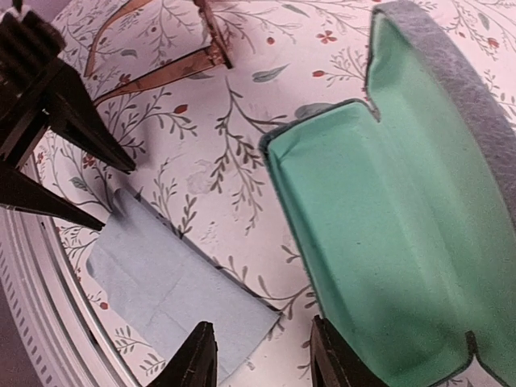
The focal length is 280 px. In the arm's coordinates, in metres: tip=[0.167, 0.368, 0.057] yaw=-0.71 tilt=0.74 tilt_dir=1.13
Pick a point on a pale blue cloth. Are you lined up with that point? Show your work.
Pale blue cloth: pixel (164, 289)
Going straight down, the gripper lands at: (284, 311)
Offset right in the picture ≈ -0.073 m
Offset up in the picture ≈ 0.010 m
Picture right, in the arm's axes = (cos(yaw), sin(yaw)) = (cos(-0.71), sin(-0.71)) = (0.758, -0.652)
Picture up, in the arm's axes = (-sin(yaw), cos(yaw)) = (0.652, 0.758)
Move = offset right × picture right + offset up × picture up = -0.073 × (0.758, -0.652) + 0.010 × (0.652, 0.758) = (-0.049, 0.055) m
Target = tip + move = (0.167, 0.368) + (-0.049, 0.055) = (0.118, 0.423) m
Distance to move = √((-0.049)² + 0.055²) = 0.074 m
Lined up (within 0.02 m)? 0.074 ≥ 0.02, so no
